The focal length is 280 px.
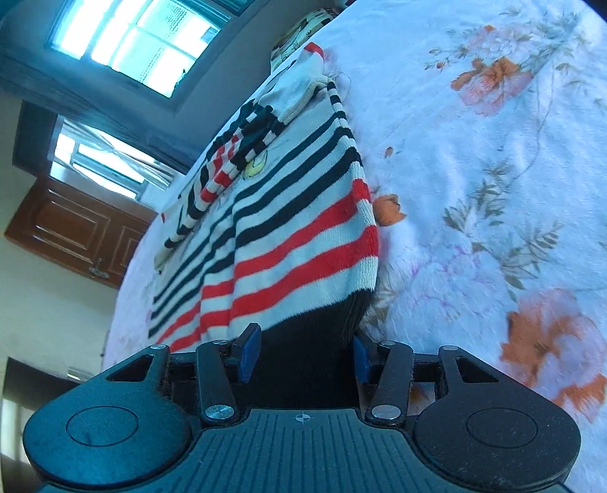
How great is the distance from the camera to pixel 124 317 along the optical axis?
709 mm

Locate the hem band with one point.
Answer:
(315, 333)

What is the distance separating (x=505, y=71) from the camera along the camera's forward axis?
13.5cm

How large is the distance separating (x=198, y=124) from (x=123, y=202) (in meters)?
1.242

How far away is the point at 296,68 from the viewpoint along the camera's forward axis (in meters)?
0.398

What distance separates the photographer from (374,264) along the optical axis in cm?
17.2

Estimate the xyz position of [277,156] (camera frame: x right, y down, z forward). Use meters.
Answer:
(-0.033, -0.128, 0.327)

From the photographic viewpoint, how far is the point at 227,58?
1.553 meters

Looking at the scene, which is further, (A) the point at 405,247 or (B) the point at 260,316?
(B) the point at 260,316

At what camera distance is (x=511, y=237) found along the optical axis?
0.375 ft

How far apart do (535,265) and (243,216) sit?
0.286m

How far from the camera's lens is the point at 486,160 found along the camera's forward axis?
5.36 inches

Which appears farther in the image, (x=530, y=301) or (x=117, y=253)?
(x=117, y=253)

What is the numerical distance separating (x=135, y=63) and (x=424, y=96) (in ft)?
7.893

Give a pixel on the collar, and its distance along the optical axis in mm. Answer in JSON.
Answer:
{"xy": [300, 95], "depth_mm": 328}

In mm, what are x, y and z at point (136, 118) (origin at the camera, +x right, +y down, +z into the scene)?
(-1287, -1100, 1690)

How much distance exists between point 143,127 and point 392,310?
2.283 m

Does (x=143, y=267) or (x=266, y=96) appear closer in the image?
(x=266, y=96)

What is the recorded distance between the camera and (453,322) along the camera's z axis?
12.4cm
